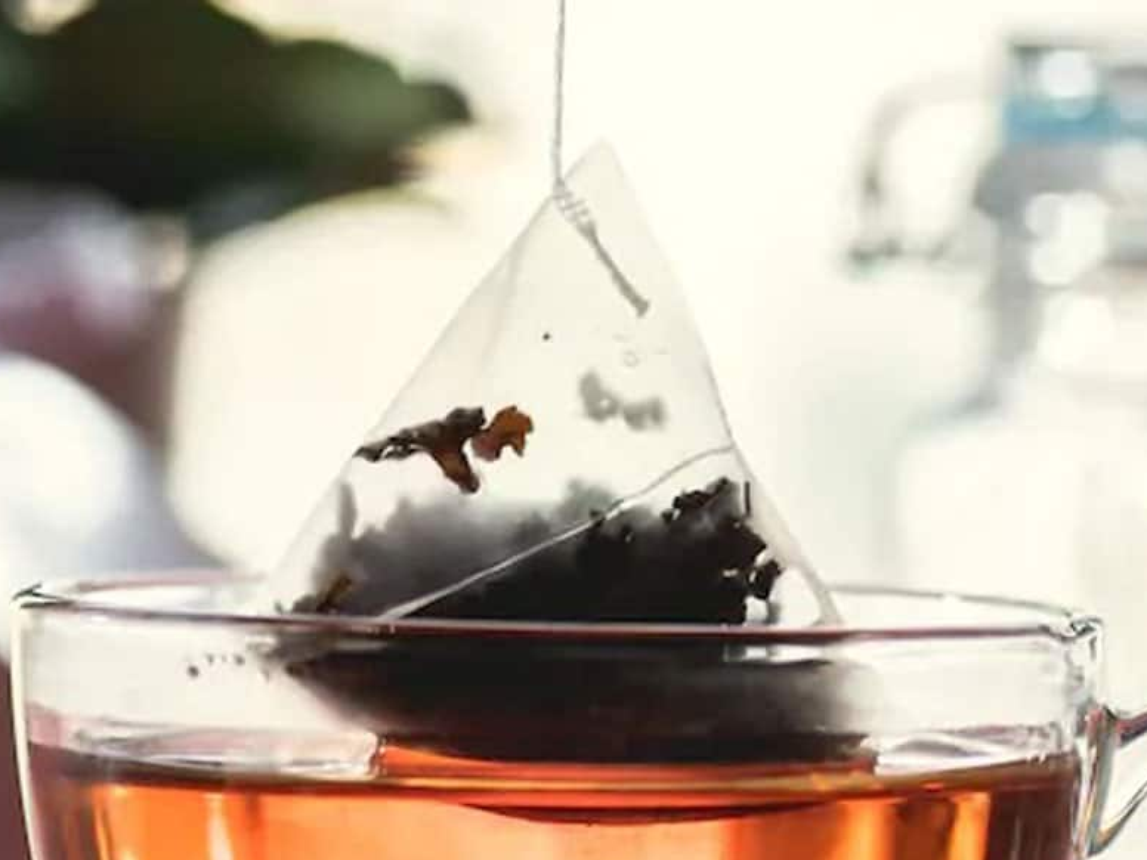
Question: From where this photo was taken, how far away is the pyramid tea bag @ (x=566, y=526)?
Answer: 54 cm

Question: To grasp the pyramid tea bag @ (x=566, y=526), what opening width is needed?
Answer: 5 cm

